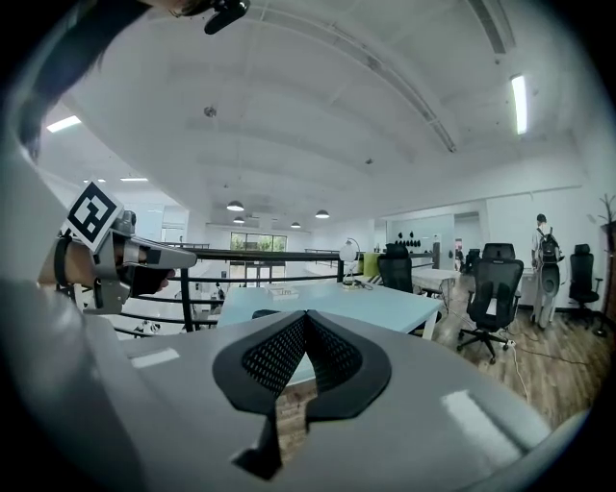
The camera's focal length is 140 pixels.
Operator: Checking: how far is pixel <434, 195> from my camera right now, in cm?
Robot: around 279.8 centimetres
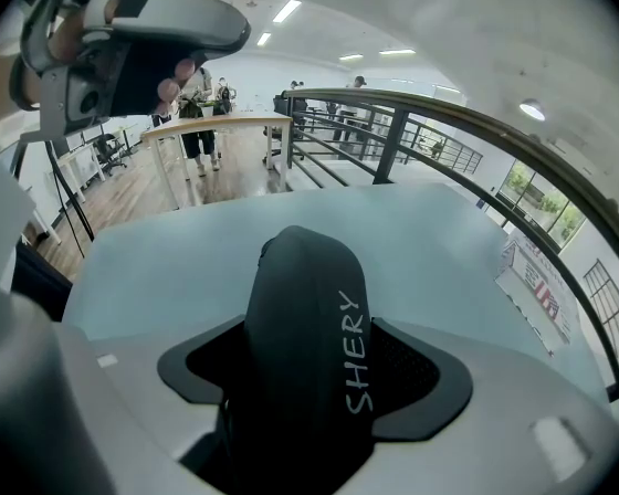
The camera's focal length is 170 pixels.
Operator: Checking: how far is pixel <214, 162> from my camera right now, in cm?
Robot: around 199.6 centimetres
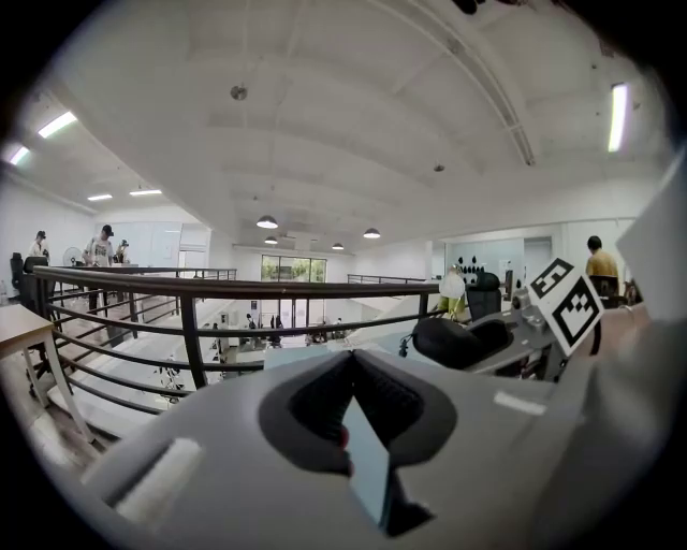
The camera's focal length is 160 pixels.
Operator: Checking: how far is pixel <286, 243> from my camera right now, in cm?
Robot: around 618.6 centimetres
